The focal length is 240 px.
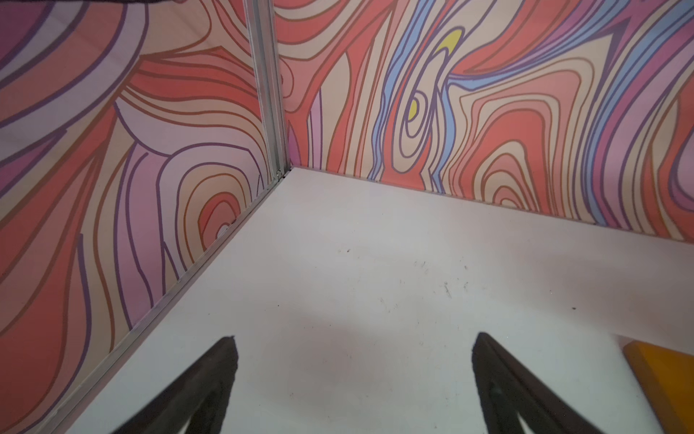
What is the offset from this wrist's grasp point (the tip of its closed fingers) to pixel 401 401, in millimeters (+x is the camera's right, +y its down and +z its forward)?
(48, 108, 122)

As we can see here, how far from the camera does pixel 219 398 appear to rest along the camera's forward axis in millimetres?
85

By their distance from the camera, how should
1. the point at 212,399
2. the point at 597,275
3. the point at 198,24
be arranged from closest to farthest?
the point at 212,399 < the point at 198,24 < the point at 597,275

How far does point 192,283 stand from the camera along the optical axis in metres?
0.301

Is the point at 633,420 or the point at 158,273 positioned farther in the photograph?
the point at 158,273

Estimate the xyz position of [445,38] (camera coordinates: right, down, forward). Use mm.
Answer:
(150, -250, 370)

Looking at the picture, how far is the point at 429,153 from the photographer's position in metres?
0.468

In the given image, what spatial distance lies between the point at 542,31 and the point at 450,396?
0.453 m

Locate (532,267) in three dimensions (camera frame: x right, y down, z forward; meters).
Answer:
(0.263, 0.072, 0.344)

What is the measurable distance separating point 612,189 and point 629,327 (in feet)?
0.833

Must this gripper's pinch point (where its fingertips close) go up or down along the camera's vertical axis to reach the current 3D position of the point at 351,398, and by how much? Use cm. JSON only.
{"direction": "down", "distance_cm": 10.5}

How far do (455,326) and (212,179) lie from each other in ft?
1.275

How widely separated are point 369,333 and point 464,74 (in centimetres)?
39.0

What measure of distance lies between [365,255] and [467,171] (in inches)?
10.76

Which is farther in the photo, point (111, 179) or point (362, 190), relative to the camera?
point (362, 190)

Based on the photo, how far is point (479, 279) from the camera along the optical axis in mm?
325

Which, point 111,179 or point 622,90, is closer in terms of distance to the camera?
point 111,179

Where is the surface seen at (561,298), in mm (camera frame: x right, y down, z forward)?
(272, 102, 308)

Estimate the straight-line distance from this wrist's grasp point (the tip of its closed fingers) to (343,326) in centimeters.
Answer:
18.4

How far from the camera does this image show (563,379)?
9.36 inches

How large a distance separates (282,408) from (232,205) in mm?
323

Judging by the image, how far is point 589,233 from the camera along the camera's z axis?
0.405 metres

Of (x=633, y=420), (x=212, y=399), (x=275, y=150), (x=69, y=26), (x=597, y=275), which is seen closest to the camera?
(x=212, y=399)

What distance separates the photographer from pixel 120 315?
0.276 m

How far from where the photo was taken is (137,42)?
23.8 cm

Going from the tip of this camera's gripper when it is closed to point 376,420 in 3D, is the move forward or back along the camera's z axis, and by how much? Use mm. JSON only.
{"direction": "forward", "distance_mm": 112}

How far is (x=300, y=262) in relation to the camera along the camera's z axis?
33.0 cm
